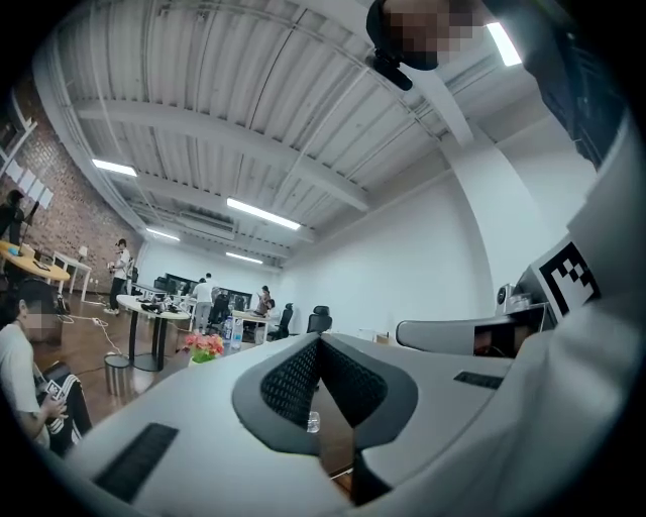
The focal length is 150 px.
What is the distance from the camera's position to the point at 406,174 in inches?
74.85

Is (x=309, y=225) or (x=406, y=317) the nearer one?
(x=406, y=317)

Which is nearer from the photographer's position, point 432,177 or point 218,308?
point 432,177

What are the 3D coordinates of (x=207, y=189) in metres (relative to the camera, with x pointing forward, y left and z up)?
(2.585, 2.367, 1.396)

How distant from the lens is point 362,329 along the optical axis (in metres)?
1.348

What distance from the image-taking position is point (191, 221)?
3136 mm

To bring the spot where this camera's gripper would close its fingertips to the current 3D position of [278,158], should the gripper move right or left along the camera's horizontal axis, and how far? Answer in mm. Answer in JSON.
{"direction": "left", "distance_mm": 545}

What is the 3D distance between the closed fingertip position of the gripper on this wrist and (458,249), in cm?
186.3

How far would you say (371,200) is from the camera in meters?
2.398

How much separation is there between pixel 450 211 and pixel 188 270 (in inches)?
261.76

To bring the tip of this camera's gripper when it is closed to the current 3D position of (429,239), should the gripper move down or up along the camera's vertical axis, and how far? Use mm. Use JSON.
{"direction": "up", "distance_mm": 251}

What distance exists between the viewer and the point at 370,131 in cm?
149.8

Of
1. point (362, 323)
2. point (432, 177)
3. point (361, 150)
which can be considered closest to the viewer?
point (432, 177)

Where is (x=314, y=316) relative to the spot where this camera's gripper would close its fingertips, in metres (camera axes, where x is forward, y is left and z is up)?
(2.706, 0.143, -1.108)

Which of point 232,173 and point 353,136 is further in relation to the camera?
point 232,173

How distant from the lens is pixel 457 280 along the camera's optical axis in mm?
1237

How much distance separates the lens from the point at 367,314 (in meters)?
2.086

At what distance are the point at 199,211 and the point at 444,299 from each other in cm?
515.3

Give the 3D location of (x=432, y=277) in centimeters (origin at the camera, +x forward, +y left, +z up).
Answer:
(147.2, -123.7, -23.2)

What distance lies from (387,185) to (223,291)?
545.3cm

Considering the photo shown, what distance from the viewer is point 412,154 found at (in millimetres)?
1685

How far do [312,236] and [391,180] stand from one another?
7.406ft

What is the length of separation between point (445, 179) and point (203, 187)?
4161 mm

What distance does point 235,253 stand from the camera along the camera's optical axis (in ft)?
15.668

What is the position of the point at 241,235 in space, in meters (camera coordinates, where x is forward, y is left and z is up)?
(4.503, 2.531, 0.656)

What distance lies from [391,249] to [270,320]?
2944 mm

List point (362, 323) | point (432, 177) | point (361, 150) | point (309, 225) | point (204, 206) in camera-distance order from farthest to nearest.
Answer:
point (309, 225)
point (204, 206)
point (362, 323)
point (361, 150)
point (432, 177)
